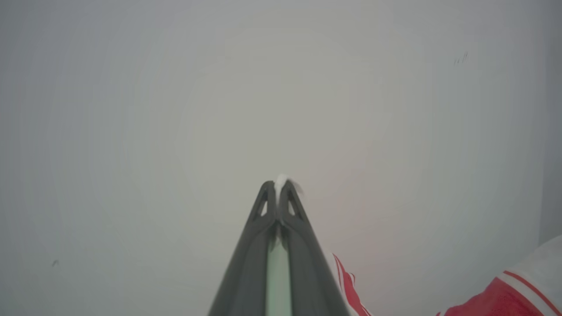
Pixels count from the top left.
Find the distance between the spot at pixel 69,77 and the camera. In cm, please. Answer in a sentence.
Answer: Measured from the camera, the spot at pixel 69,77 is 26.3 centimetres away.
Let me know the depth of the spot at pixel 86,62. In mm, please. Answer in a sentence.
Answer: The spot at pixel 86,62 is at a depth of 267 millimetres.
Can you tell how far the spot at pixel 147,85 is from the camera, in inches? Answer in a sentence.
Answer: Seen from the camera, the spot at pixel 147,85 lies at a depth of 11.5 inches.
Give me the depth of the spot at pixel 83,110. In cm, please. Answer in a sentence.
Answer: The spot at pixel 83,110 is at a depth of 26.8 centimetres.
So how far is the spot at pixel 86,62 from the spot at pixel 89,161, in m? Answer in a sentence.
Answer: The spot at pixel 89,161 lies at a distance from the spot at pixel 86,62 of about 0.128 metres.
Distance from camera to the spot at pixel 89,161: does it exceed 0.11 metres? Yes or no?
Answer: Yes
